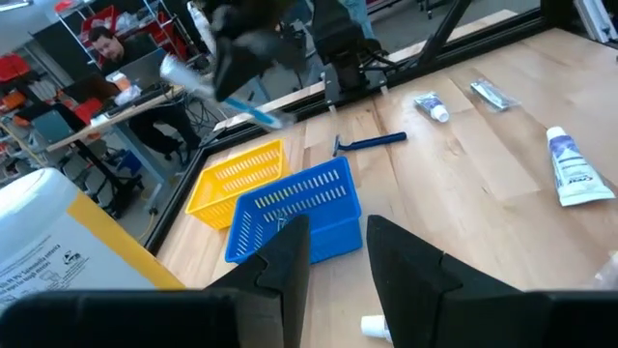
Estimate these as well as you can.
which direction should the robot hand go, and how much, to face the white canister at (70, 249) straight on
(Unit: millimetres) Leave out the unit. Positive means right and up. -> -211, -89
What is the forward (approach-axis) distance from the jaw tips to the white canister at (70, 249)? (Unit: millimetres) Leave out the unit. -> 123
